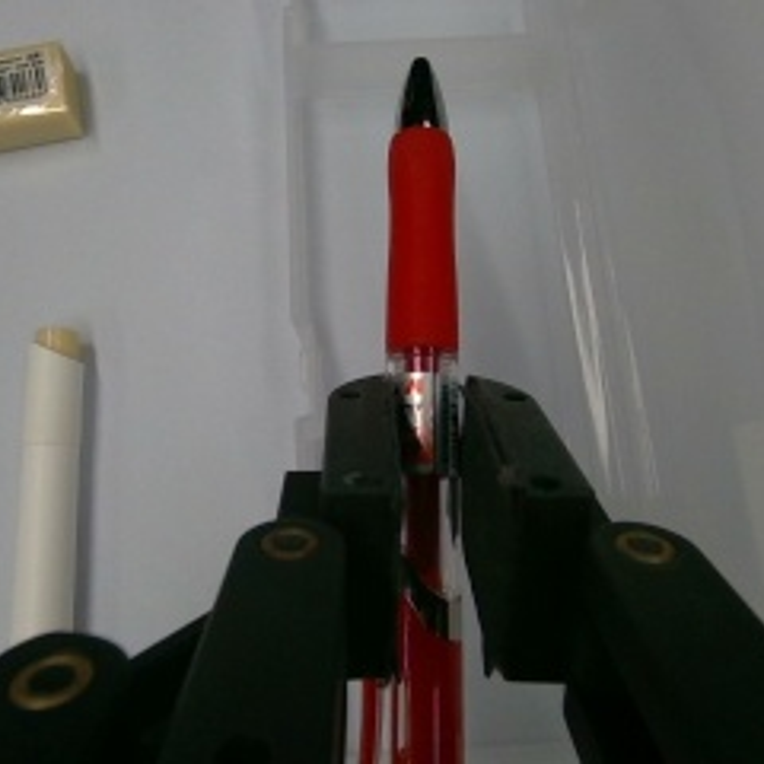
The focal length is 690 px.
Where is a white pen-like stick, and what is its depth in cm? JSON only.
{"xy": [55, 399], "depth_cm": 16.0}
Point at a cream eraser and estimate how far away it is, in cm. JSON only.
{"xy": [7, 87], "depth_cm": 17.9}
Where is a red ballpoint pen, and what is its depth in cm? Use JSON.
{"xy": [418, 701], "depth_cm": 8.7}
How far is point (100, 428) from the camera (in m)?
0.169
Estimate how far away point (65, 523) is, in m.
0.156
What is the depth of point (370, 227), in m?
0.182
